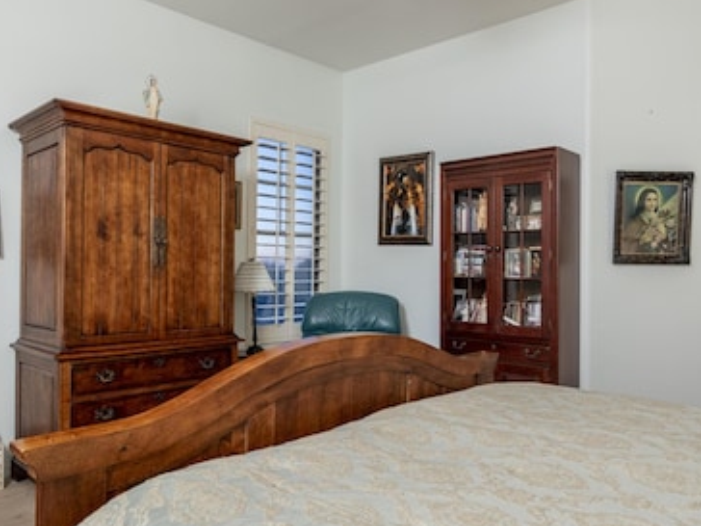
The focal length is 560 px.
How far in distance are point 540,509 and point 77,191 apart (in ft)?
8.23

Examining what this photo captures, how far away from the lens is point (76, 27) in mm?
3379

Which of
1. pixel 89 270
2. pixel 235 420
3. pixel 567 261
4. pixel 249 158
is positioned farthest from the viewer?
pixel 249 158

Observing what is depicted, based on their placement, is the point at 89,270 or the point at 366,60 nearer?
the point at 89,270

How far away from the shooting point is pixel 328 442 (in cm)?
152

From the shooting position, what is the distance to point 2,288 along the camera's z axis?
10.1 ft

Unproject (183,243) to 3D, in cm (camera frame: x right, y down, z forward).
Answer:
(-95, -11, 319)

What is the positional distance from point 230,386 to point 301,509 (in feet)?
1.53

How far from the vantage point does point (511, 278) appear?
366 cm

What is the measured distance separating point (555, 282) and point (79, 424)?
8.94ft

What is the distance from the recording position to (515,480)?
129cm

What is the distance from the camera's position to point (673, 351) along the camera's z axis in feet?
12.1

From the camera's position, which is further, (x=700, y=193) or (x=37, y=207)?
(x=700, y=193)

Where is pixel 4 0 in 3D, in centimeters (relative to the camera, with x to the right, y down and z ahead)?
(-193, -146, 309)

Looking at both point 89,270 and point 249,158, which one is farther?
point 249,158

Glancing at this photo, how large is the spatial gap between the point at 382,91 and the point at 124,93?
7.07 ft

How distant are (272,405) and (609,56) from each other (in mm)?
3286

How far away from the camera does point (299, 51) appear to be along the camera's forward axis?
457 cm

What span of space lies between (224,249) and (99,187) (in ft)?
2.68

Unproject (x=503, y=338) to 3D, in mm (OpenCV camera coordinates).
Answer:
(984, 481, 3641)

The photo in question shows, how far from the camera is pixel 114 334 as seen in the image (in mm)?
2878

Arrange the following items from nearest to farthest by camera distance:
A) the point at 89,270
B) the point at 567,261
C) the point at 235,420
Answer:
the point at 235,420 < the point at 89,270 < the point at 567,261

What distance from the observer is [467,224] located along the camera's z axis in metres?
3.91
